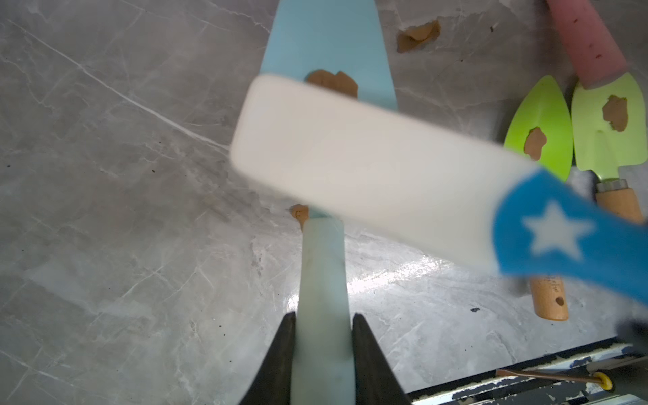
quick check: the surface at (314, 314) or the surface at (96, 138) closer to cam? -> the surface at (314, 314)
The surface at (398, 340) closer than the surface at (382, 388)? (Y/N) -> N
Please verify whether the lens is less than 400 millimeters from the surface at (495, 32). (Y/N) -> Y
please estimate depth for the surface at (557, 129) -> about 212 millimeters
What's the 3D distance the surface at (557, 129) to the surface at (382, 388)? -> about 277 millimeters
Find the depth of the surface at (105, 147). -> about 212 millimeters
